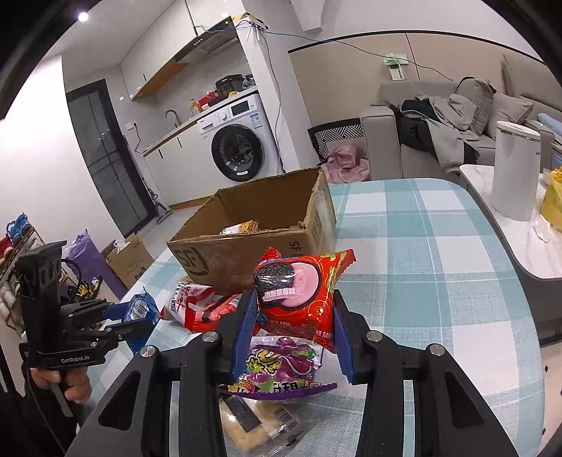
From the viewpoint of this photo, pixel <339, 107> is 61.5 in away.
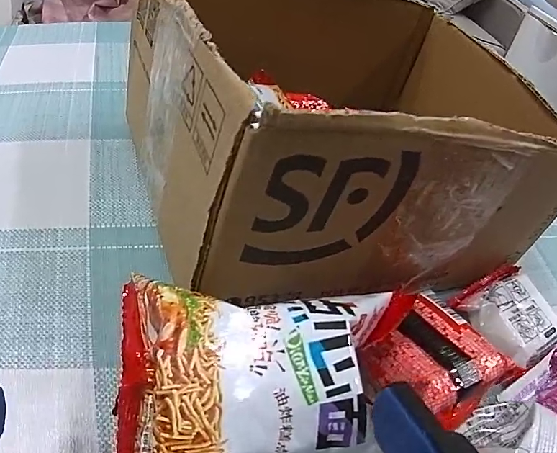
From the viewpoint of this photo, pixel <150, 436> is 4.4 in away.
